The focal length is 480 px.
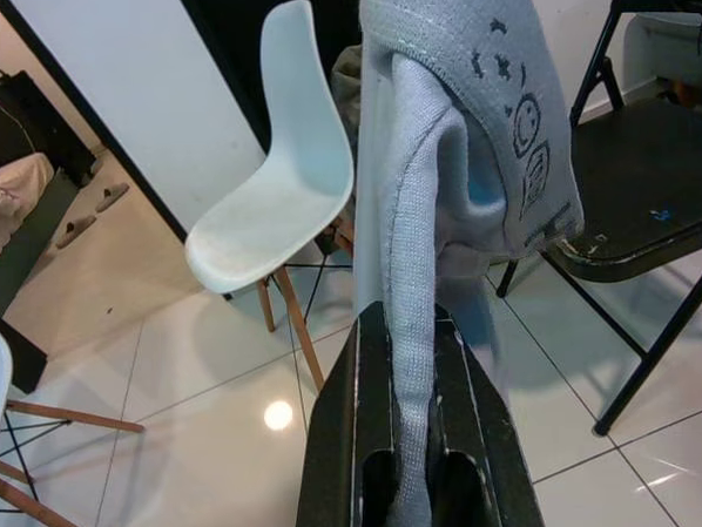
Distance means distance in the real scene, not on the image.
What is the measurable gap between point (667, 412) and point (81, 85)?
1382mm

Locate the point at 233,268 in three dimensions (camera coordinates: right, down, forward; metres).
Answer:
(-0.227, 0.009, 0.920)

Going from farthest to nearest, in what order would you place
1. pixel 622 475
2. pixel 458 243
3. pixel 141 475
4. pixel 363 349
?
pixel 141 475
pixel 622 475
pixel 458 243
pixel 363 349

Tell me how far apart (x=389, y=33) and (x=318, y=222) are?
817mm

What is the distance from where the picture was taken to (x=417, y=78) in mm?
89

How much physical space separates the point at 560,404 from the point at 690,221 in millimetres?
421

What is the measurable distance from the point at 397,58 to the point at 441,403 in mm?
66

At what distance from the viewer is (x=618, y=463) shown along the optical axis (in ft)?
2.66

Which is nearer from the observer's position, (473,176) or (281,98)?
(473,176)

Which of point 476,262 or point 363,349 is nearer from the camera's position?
point 363,349

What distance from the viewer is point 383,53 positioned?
9.8 centimetres

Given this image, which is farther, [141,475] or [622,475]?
[141,475]

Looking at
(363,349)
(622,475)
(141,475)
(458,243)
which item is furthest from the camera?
(141,475)

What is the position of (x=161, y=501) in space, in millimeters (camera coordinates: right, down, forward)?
(-414, 521, 1046)

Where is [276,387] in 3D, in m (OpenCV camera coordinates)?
(-0.181, 0.304, 1.167)

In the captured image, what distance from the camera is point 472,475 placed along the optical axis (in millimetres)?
64

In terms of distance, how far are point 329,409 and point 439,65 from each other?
0.212 ft

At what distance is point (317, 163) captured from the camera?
3.319ft

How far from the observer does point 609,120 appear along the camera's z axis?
35.67 inches

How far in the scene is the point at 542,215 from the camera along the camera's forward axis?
0.14 metres

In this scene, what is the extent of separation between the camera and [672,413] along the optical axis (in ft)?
2.74

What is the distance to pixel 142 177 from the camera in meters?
1.22

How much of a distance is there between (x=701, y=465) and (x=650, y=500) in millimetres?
106
